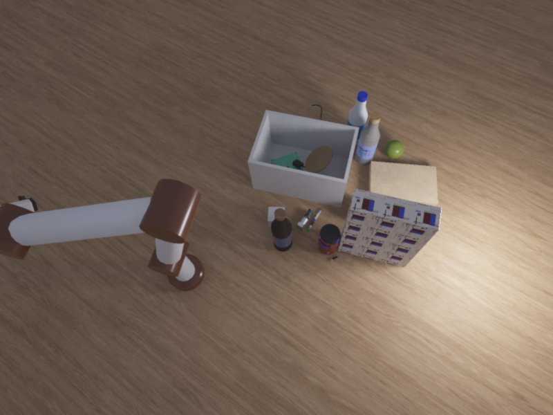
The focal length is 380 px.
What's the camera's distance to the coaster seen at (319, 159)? 124 cm.
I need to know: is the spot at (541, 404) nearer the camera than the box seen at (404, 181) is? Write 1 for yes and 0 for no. 1
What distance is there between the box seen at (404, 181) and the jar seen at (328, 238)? 36 cm.
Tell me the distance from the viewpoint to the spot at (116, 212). 68 cm.
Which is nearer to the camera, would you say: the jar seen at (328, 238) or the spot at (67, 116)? The jar seen at (328, 238).
